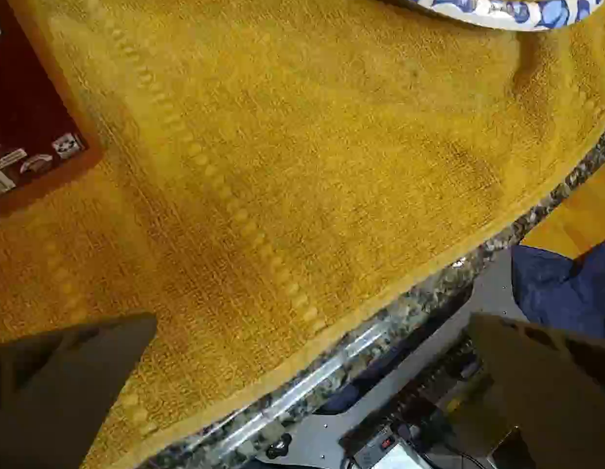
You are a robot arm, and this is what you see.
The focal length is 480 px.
Of pixel [164, 209] and pixel [504, 445], which is a longer way from the camera?
Pixel [504, 445]
Of pixel [559, 404] and pixel [351, 241], which is a longer way from the camera?
Pixel [351, 241]
Kindly provide the distance between pixel [157, 189] and pixel [164, 209]. A rough figure will do.
9 millimeters
I'm checking: pixel [79, 192] further than 300 millimeters from the camera?
No
